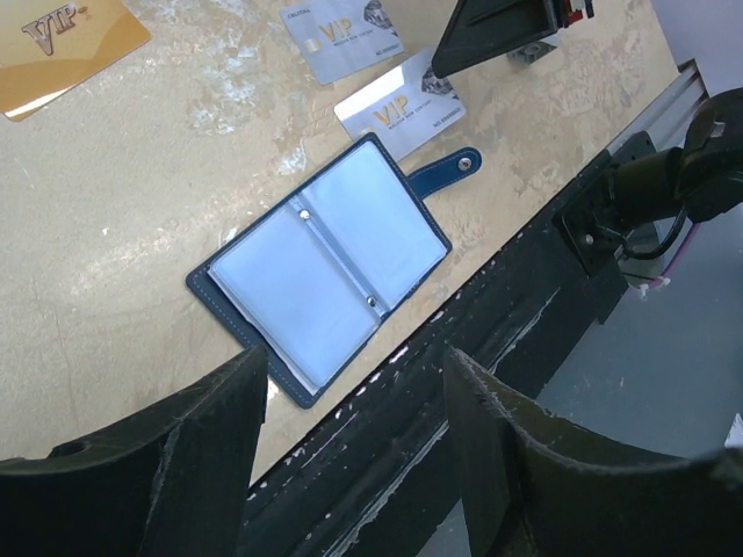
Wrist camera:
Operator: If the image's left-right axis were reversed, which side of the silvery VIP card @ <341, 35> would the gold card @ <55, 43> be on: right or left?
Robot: right
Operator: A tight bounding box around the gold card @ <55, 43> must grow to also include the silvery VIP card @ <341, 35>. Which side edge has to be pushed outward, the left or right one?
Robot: right
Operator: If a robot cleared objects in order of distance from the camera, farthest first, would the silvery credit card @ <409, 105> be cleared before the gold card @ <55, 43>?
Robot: yes
